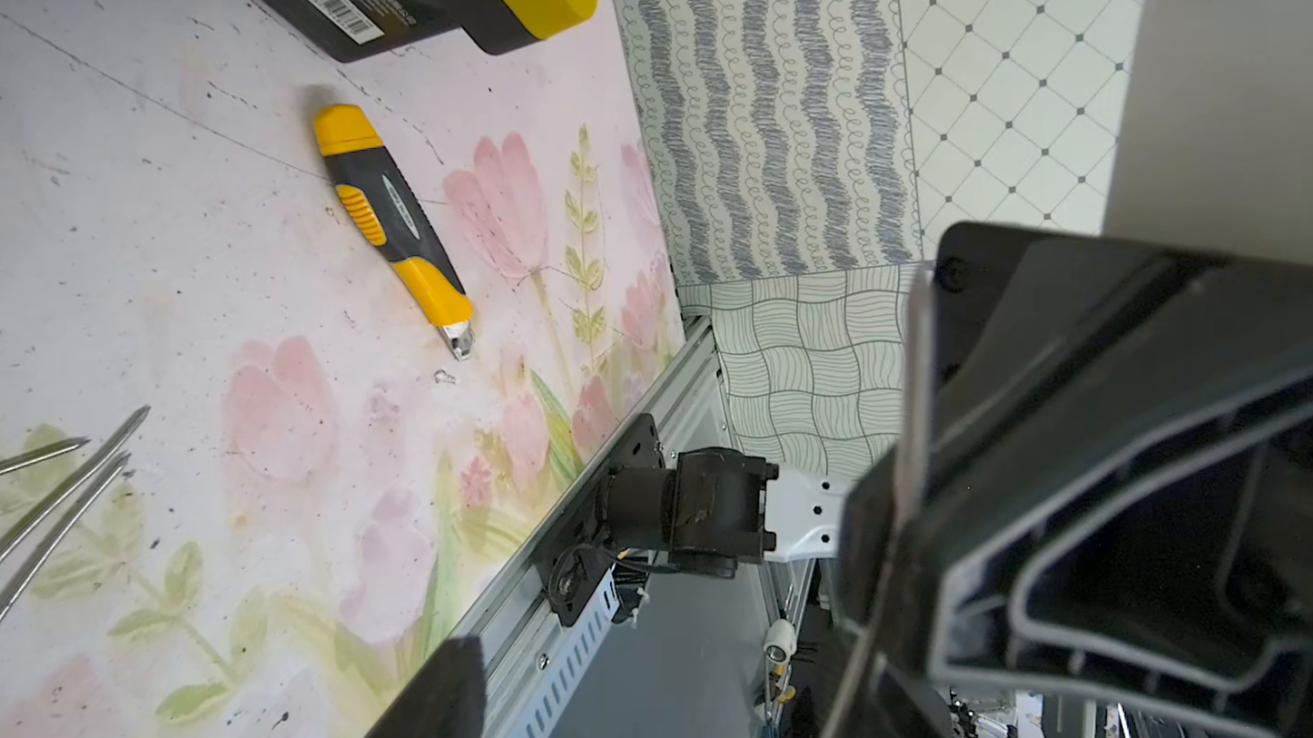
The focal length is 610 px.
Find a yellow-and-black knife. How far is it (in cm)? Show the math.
Location: (374, 192)
Opposite edges: (324, 110), (470, 351)
Size in pixels = √((470 - 324)² + (351 - 110)²) = 282 px
True size ≈ 15.4 cm
Depth = focal length × true size / size in pixels = 610 × 15.4 / 282 = 33.3 cm
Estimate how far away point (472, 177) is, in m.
0.42
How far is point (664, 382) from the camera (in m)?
0.67
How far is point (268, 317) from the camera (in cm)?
29.1
